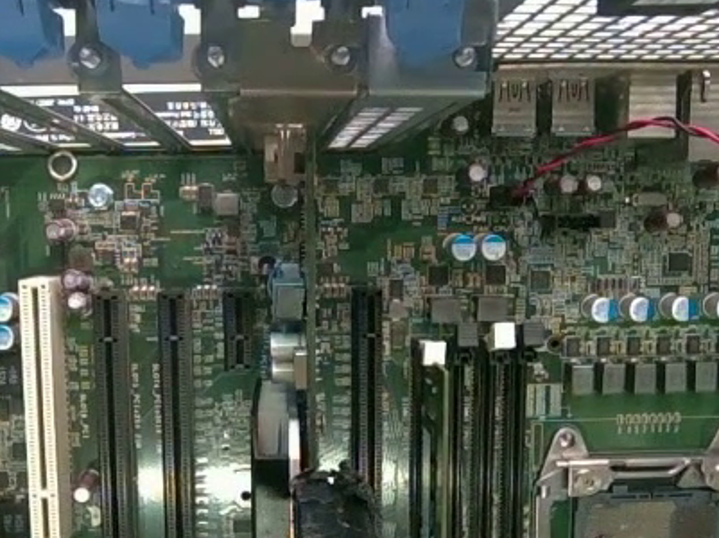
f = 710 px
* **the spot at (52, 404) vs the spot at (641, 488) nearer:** The spot at (52, 404).
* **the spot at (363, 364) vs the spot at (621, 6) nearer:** The spot at (621, 6).
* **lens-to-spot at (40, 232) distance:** 21.5 centimetres.
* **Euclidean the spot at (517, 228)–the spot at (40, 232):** 15.3 centimetres.
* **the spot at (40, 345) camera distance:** 20.8 centimetres.
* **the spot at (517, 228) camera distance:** 23.4 centimetres.
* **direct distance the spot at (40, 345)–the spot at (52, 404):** 1.9 centimetres.
